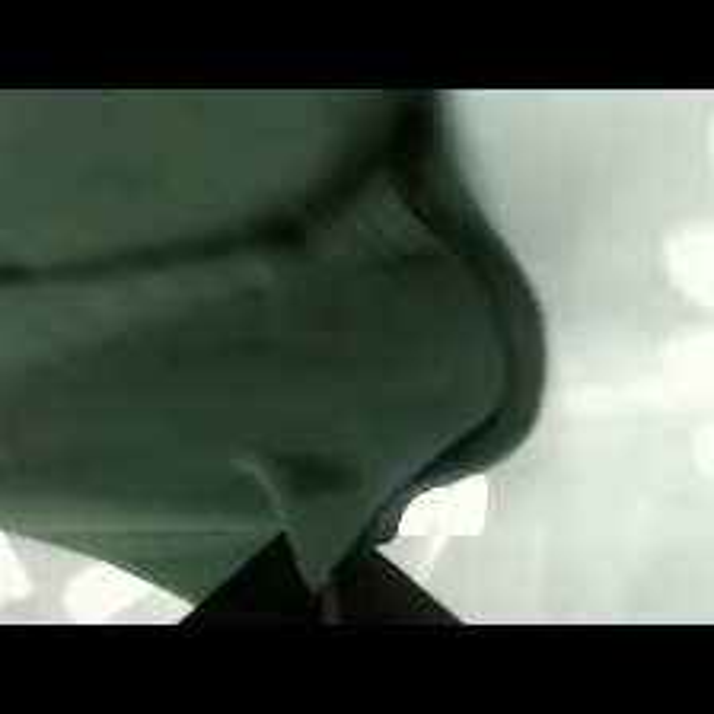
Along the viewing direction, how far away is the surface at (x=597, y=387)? Its depth is about 7.1 in.
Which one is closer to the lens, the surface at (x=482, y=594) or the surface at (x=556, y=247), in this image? The surface at (x=556, y=247), I think.
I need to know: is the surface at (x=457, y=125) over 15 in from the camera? Nope.
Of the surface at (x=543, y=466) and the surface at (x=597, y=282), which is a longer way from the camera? The surface at (x=543, y=466) is the more distant one.
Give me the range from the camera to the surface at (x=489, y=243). The camera is 7.1 in from the surface at (x=489, y=243).
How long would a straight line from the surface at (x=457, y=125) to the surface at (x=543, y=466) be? They're about 3.7 in apart.
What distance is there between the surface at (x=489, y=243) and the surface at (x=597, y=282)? They're about 1.1 in apart.
